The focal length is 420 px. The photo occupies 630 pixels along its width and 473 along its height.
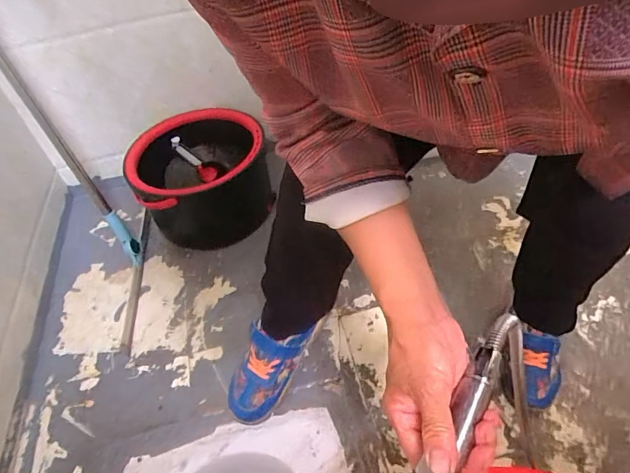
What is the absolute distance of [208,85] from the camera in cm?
92.2

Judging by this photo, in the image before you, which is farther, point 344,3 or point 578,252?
point 578,252

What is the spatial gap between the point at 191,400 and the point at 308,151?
0.55 meters

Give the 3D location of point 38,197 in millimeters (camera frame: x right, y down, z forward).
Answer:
(-625, -89, 917)

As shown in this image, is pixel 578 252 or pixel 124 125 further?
pixel 124 125

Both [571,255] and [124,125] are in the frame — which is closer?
[571,255]

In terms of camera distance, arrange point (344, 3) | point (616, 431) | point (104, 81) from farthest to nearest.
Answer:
point (104, 81), point (616, 431), point (344, 3)

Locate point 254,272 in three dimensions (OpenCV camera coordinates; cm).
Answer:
(-12.9, 7.6, 88.2)

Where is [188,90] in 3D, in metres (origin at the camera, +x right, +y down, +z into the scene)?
(-0.286, -0.328, 0.929)

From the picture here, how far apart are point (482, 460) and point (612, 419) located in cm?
71.6

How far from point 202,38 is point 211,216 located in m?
0.38

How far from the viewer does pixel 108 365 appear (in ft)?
2.54

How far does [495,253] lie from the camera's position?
1110 mm

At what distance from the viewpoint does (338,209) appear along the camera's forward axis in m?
0.37

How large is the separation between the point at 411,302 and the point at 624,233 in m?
0.52

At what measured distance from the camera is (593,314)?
96.5cm

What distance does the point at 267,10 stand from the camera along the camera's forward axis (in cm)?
22.4

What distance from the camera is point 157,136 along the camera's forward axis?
0.96 metres

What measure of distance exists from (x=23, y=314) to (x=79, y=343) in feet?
0.39

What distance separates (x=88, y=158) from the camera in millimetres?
991

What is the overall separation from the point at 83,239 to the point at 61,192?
5.09 inches

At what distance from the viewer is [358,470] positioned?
64.2 cm

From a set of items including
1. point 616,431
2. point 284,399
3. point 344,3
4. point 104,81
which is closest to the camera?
point 344,3
